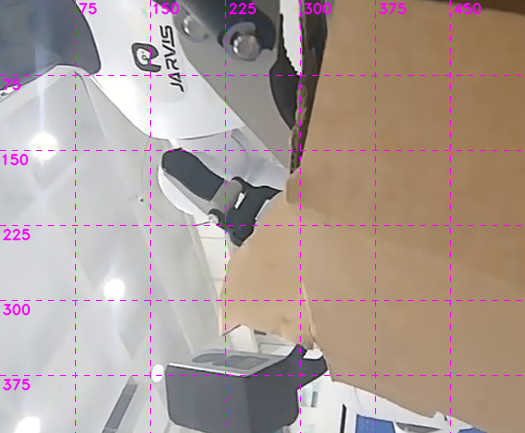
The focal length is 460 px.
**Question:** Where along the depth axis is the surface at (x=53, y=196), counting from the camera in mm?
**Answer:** Close to 4793 mm.

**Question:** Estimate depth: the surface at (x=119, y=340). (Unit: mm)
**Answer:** I'd estimate 5665 mm.

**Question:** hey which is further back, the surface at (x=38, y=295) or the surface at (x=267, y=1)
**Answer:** The surface at (x=38, y=295) is more distant.

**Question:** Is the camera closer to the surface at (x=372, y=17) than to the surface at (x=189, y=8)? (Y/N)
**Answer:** Y

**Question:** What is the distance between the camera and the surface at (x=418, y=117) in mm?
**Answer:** The depth is 58 mm.

